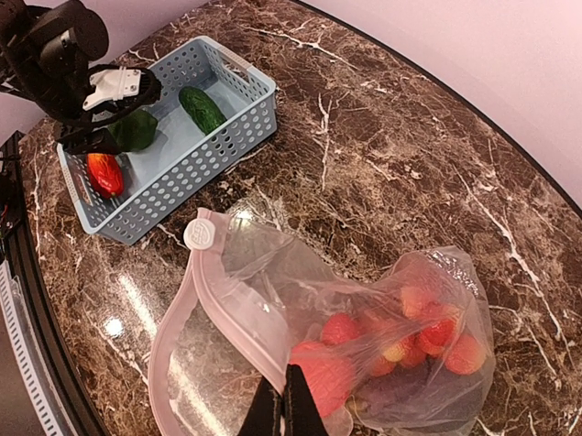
Check whether the spot at pixel x=60, y=368 lies at a greater depth than the spot at pixel x=152, y=107. True or false?
false

What is the Euclidean distance between the spot at pixel x=53, y=415 and the spot at pixel x=339, y=270?
46.2 centimetres

How far is the spot at pixel x=339, y=270 from where the picture was taken?
35.3 centimetres

Do you think the spot at pixel x=53, y=415 or the spot at pixel x=56, y=16 is closer to the camera?
the spot at pixel x=56, y=16

